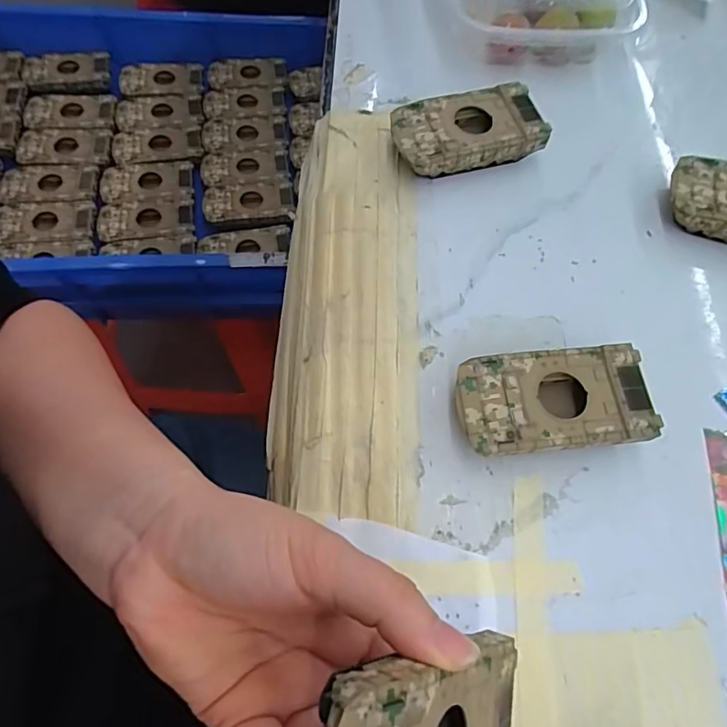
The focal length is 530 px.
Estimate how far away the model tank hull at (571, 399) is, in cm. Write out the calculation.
Edge pixels: (454, 410), (649, 392)
True size ≈ 10.2 cm
Size in pixels = √((649 - 454)² + (410 - 392)²) = 196 px
Depth = focal length × true size / size in pixels = 530 × 10.2 / 196 = 27.6 cm
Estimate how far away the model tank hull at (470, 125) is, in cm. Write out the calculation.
Edge pixels: (396, 151), (547, 122)
True size ≈ 10.2 cm
Size in pixels = √((547 - 396)² + (151 - 122)²) = 154 px
Depth = focal length × true size / size in pixels = 530 × 10.2 / 154 = 35.1 cm
